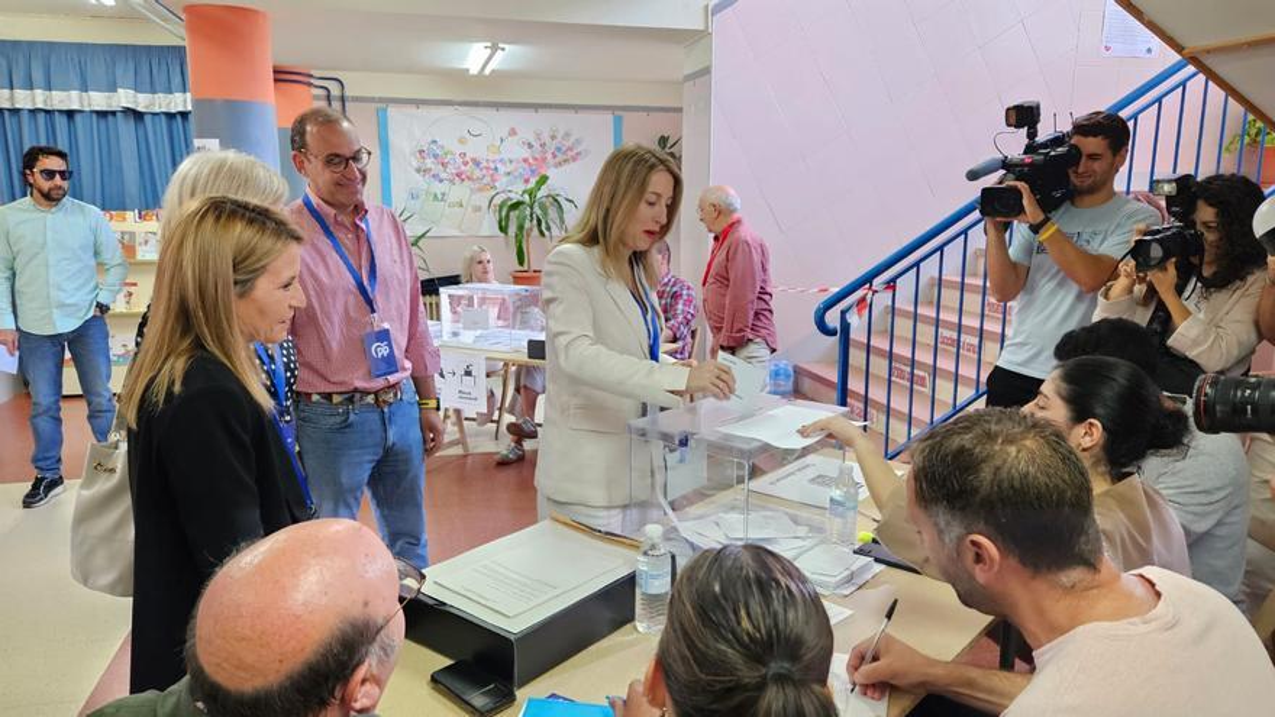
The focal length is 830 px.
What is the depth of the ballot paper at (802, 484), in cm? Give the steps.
Edge pixels: (763, 475), (866, 498)
Physical size across the line of sight ≈ 24.9 cm
Size in pixels = √((866 - 763)² + (498 - 475)²) = 106 px
Depth = focal length × physical size / size in pixels = 830 × 24.9 / 106 = 195.0 cm
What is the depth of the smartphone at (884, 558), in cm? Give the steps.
Edge pixels: (858, 545), (920, 573)
Physical size across the line of sight ≈ 14.5 cm
Size in pixels = √((920 - 858)² + (573 - 545)²) = 68 px
Depth = focal length × physical size / size in pixels = 830 × 14.5 / 68 = 177.0 cm
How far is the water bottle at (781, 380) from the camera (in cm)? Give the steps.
Edge pixels: (781, 358), (781, 397)
Physical size across the line of sight ≈ 26.2 cm
Size in pixels = 397 - 358 = 39 px
Depth = focal length × physical size / size in pixels = 830 × 26.2 / 39 = 557.6 cm
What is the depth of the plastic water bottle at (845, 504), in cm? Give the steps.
Edge pixels: (846, 461), (841, 545)
Physical size across the line of sight ≈ 18.9 cm
Size in pixels = √((846 - 841)² + (545 - 461)²) = 84 px
Depth = focal length × physical size / size in pixels = 830 × 18.9 / 84 = 186.7 cm
